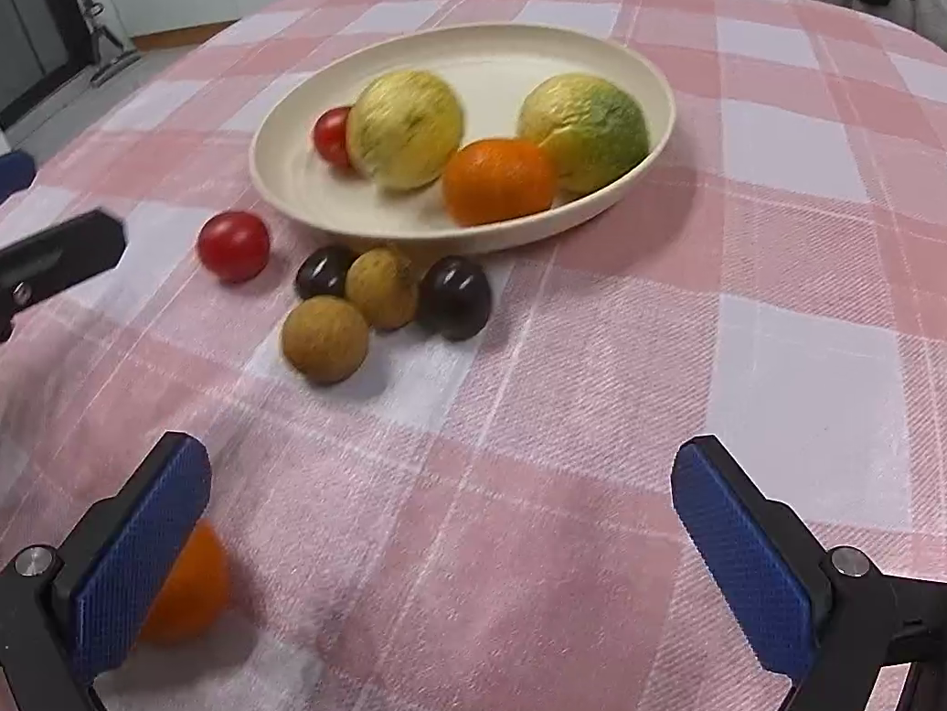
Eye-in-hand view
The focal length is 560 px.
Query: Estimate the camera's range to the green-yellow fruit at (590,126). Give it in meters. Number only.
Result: 0.192
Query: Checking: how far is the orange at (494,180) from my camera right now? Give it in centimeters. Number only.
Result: 18.3
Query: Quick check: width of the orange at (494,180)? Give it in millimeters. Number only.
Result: 40
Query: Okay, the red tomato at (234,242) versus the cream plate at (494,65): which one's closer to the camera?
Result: red tomato
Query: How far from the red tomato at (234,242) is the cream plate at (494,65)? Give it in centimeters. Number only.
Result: 18.9
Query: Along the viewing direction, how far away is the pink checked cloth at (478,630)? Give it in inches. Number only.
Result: 4.8
